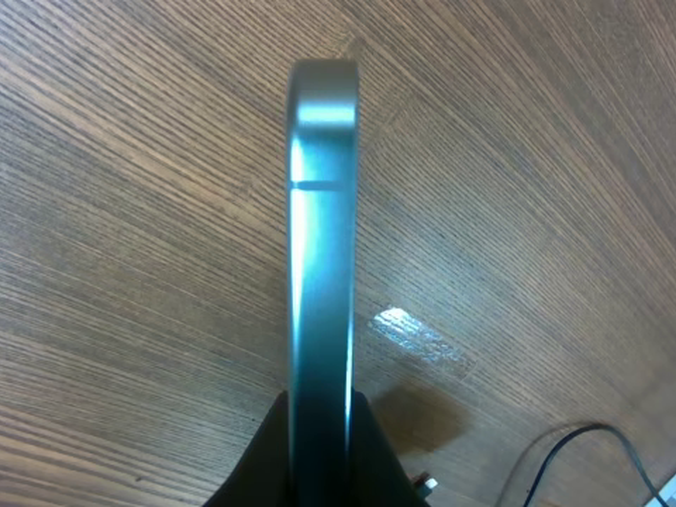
- distance camera the spot at pixel x=333, y=31
[a] 39.7 cm
[b] 83.9 cm
[c] 8.9 cm
[d] 18.8 cm
- d
- depth of the spot at pixel x=623, y=475
[a] 88.4 cm
[b] 380.6 cm
[c] 183.5 cm
[d] 42.6 cm
- d
- whats closer to the camera the spot at pixel x=447, y=188 or the spot at pixel x=11, y=207
[a] the spot at pixel x=447, y=188
[b] the spot at pixel x=11, y=207
- b
- does the spot at pixel x=16, y=73 sit closer to the lens than the spot at pixel x=24, y=434 does
[a] No
[b] Yes
- b
- depth of the spot at pixel x=502, y=103
[a] 23.1 cm
[b] 12.3 cm
- a
- Measure the straight-line distance from the spot at pixel x=24, y=434 to the spot at pixel x=623, y=475.
[a] 215.3 cm
[b] 101.7 cm
[c] 455.7 cm
[d] 48.0 cm
- d
- distance the spot at pixel x=502, y=103 and the spot at pixel x=11, y=207
[a] 42.7 cm
[b] 22.3 cm
- b
